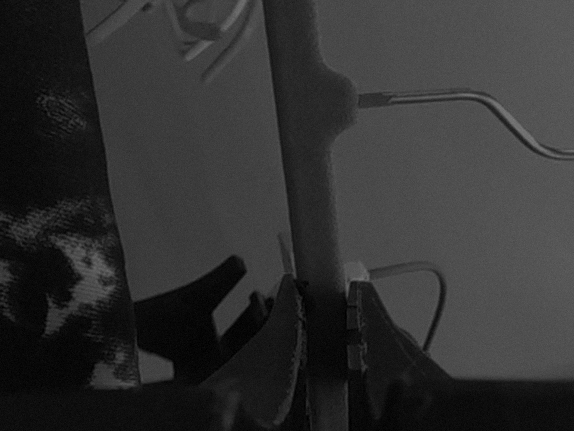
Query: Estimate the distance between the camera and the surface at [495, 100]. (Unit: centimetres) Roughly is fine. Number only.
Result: 68
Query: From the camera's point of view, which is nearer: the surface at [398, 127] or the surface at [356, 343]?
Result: surface at [356, 343]
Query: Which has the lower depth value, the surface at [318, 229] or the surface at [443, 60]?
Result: surface at [318, 229]
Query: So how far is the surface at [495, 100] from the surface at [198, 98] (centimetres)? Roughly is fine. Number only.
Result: 37
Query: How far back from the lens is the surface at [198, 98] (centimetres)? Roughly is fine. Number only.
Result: 74
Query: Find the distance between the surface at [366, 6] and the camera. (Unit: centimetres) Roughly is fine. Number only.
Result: 68
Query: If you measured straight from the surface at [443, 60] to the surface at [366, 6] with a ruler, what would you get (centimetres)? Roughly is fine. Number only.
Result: 11
